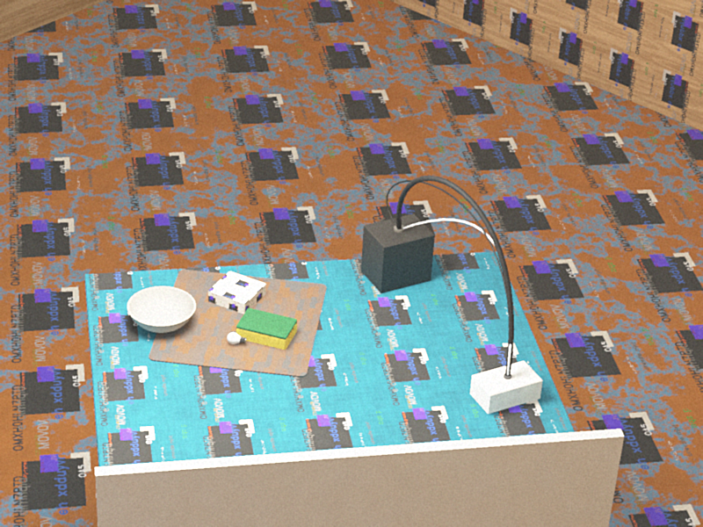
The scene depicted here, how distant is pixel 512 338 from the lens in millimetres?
3270

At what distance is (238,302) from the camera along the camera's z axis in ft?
11.451

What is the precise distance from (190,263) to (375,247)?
1819 millimetres

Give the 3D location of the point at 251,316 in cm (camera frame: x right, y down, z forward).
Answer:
(-19.7, 10.5, 344.1)

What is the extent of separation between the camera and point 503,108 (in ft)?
20.359

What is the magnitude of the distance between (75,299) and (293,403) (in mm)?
1975

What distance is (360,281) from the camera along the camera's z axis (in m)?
3.621

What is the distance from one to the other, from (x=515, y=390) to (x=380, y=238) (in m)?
0.470

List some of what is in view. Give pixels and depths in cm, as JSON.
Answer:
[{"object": "sponge", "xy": [267, 328], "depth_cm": 340.9}]

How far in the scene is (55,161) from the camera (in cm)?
575.8

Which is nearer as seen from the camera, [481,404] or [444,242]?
[481,404]

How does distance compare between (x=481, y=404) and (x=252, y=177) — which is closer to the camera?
(x=481, y=404)

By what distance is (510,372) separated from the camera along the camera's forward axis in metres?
3.307

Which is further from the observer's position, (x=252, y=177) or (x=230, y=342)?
(x=252, y=177)

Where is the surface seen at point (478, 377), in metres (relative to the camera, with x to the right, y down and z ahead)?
(0.240, 0.216, 3.291)

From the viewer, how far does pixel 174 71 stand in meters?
6.320

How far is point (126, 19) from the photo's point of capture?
665.0 centimetres

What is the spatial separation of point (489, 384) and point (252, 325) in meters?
0.487
